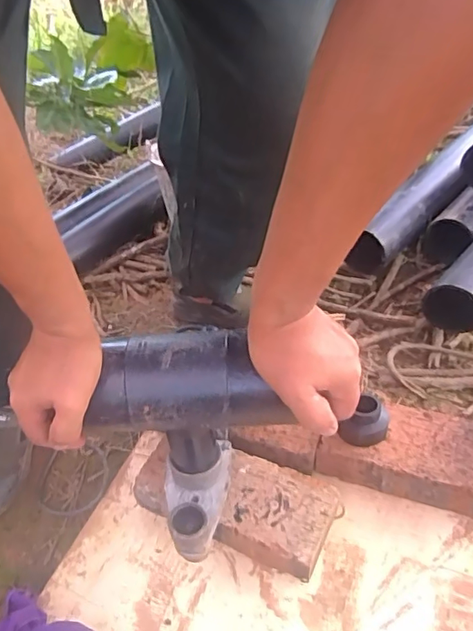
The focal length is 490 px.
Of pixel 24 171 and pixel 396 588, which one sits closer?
pixel 24 171

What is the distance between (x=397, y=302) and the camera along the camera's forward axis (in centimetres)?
92.2

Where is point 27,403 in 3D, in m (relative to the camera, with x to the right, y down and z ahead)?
(-0.183, 0.077, 0.404)

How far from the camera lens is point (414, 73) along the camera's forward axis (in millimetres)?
268

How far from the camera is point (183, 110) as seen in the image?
57.0 centimetres

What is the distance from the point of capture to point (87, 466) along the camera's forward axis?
0.683m

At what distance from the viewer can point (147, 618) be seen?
0.492 meters

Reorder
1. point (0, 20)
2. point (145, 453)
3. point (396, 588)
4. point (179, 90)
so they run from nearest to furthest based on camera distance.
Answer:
point (0, 20)
point (396, 588)
point (179, 90)
point (145, 453)

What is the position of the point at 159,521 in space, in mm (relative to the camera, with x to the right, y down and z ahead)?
(-98, 263, 591)

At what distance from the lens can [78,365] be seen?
399 mm

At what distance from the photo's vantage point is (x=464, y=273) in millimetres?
802

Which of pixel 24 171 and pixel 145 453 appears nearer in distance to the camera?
pixel 24 171

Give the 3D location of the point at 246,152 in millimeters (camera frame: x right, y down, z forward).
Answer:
(6, -165, 544)

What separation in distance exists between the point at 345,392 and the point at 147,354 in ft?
0.559

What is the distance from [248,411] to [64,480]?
0.384 metres

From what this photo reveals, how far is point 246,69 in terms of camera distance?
0.469 metres

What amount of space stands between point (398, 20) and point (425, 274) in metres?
0.737

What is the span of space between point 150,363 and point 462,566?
394 mm

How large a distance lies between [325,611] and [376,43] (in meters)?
0.495

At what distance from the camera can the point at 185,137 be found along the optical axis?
578 millimetres

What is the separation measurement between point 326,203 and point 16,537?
1.903 feet

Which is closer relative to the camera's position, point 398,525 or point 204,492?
point 204,492

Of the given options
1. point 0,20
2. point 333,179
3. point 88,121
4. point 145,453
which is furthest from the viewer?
point 88,121
